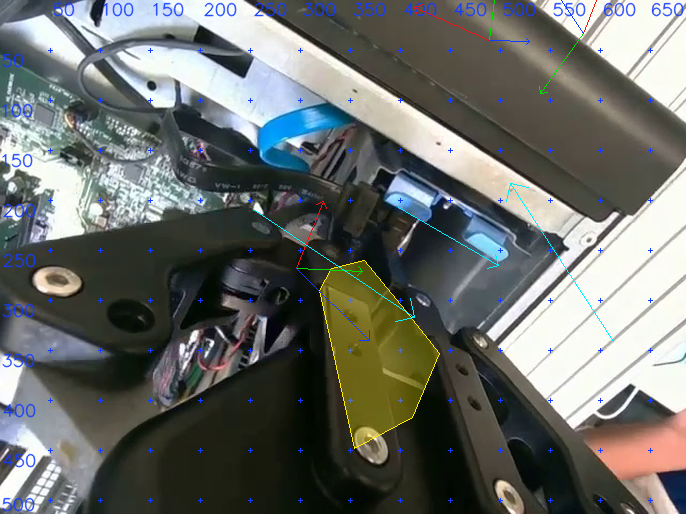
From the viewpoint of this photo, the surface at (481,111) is 11.8 centimetres away.
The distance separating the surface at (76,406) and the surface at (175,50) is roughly 15.9 centimetres.
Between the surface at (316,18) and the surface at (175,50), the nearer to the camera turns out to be the surface at (316,18).
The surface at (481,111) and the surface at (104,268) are 10.1 centimetres apart.
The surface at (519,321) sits 15.7 centimetres from the camera.
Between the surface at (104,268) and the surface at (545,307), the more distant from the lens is the surface at (545,307).
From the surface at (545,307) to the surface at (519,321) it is 22.9 centimetres.
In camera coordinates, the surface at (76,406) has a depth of 6.2 centimetres.
